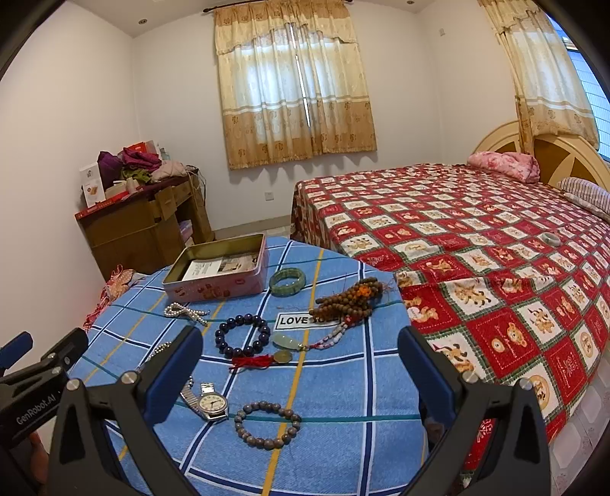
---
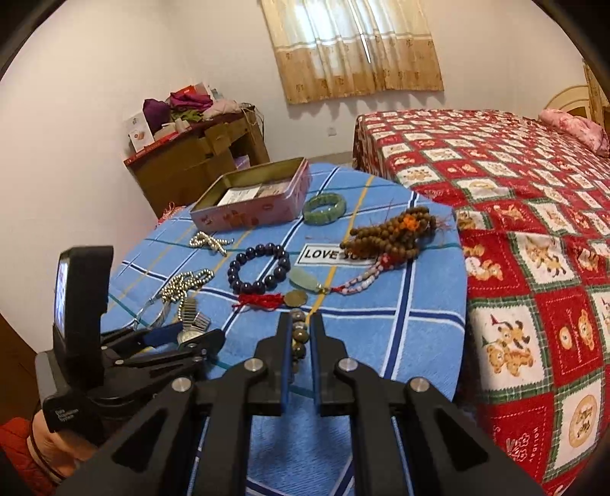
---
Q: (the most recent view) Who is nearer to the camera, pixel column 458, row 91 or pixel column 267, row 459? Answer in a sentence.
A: Pixel column 267, row 459 is nearer the lens.
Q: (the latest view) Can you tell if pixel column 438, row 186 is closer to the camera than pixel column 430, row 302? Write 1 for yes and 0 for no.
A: 0
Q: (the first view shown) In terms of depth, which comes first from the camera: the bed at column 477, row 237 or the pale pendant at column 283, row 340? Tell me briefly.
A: Going with the pale pendant.
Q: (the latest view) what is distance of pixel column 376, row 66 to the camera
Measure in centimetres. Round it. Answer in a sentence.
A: That's 141 cm.
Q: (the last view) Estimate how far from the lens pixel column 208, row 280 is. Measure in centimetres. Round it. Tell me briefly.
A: 29 cm.
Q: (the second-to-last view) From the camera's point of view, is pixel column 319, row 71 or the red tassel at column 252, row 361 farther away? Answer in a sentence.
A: Pixel column 319, row 71, it's more distant.
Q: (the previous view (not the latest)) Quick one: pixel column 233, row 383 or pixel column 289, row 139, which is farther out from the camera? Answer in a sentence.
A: The more distant is pixel column 289, row 139.
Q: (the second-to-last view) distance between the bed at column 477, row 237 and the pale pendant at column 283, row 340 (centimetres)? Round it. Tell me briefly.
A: Looks like 49 cm.
